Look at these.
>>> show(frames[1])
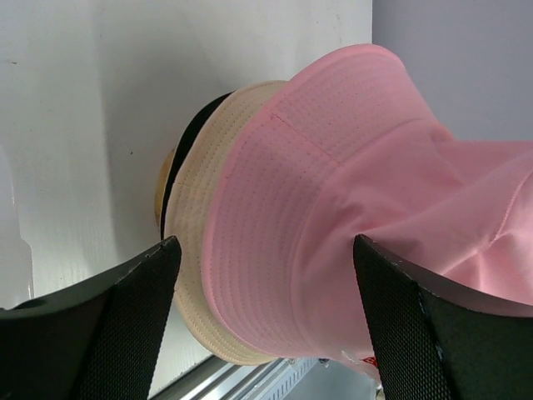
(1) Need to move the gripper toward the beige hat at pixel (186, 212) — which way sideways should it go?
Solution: left
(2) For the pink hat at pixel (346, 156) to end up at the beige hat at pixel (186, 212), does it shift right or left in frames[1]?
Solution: left
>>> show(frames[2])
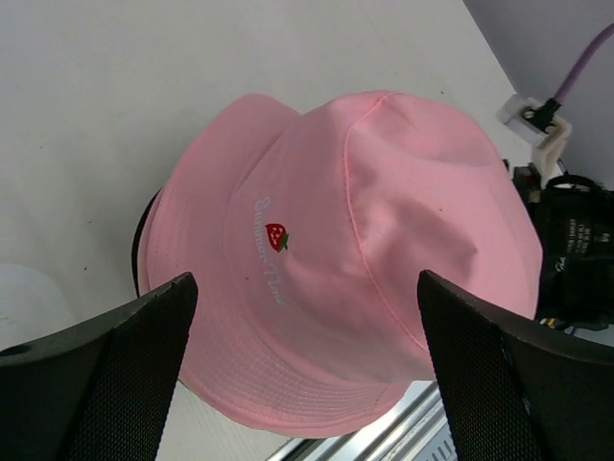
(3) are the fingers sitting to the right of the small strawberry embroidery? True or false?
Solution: true
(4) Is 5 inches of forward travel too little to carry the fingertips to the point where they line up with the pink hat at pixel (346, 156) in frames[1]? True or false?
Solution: false
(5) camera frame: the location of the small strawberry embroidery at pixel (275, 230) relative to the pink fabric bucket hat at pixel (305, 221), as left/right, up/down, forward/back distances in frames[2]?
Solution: 0.6 inches left; 0.2 inches down; 0.5 inches forward
